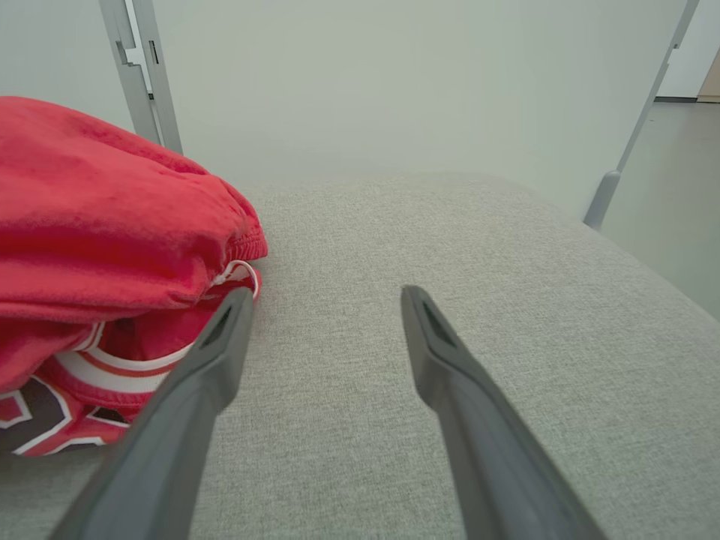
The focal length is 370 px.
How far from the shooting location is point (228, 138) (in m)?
0.678

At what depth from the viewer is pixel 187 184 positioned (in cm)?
18.5

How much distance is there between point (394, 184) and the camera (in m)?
0.459

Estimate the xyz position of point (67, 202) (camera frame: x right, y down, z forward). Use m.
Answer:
(-0.115, -0.027, 0.131)

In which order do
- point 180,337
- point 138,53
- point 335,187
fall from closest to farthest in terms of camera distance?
point 180,337, point 335,187, point 138,53

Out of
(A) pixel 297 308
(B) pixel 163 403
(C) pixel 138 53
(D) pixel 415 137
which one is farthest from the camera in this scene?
(D) pixel 415 137

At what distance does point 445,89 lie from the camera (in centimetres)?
72.3

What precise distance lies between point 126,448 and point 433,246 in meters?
0.300

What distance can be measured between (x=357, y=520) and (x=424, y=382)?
0.374ft

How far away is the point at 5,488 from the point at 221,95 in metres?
0.648

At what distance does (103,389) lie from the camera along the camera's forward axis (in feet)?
0.507

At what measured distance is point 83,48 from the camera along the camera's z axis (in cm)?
54.2

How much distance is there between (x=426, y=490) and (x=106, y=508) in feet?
0.524

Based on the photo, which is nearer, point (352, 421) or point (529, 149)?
point (352, 421)

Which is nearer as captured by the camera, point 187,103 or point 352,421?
point 352,421

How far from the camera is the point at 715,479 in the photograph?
0.654ft

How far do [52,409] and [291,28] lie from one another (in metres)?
0.659

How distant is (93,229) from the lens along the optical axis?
0.435 ft

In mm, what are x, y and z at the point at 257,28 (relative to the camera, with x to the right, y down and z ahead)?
(-169, -404, 592)

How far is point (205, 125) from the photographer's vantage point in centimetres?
65.6

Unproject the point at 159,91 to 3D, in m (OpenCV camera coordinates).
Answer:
(-0.352, -0.317, 0.606)

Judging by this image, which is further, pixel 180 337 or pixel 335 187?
pixel 335 187

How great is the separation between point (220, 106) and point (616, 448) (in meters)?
0.703
